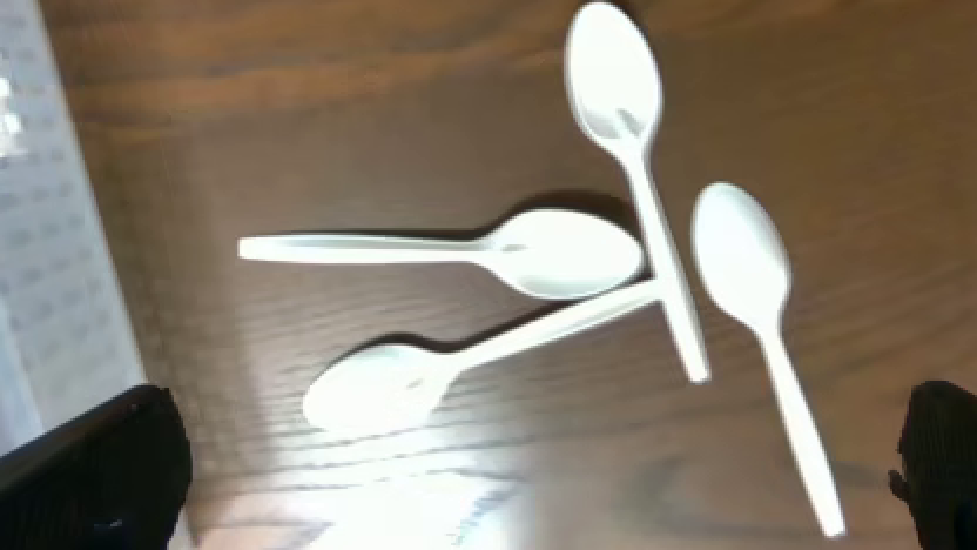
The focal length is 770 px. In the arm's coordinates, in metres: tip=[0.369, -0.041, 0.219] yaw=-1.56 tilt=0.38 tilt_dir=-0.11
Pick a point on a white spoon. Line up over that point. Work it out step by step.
White spoon: pixel (560, 252)
Spot straight below the gripper: (504, 219)
Offset right in the image: about 0.024 m
Offset up in the image: about -0.014 m
Image right, in the arm's axes = (cos(yaw), sin(yaw)) = (cos(-1.56), sin(-1.56)) = (0.011, -1.000)
Image up, in the arm's axes = (-sin(yaw), cos(yaw)) = (1.000, 0.011)
Move = offset right * image right + offset up * image up = 0.024 * (0.011, -1.000) + (-0.014) * (1.000, 0.011) = (-0.014, -0.024) m
New position = tip + move = (0.369, -0.041) + (-0.014, -0.024) = (0.355, -0.065) m
Distance to move = sqrt((-0.014)^2 + (-0.024)^2) = 0.028 m
Lined up already (within 0.02 m)? 0.028 >= 0.02, so no
